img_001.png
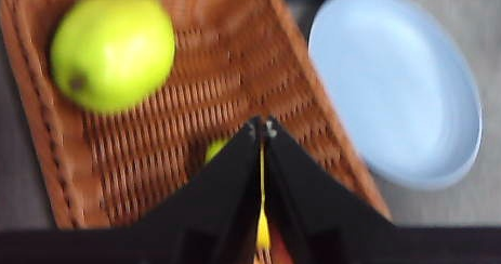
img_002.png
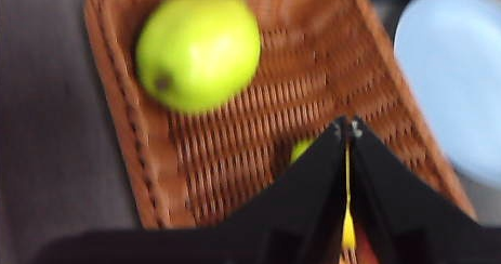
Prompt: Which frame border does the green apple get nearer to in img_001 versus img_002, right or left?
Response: left

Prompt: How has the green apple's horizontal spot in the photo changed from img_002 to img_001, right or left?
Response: left

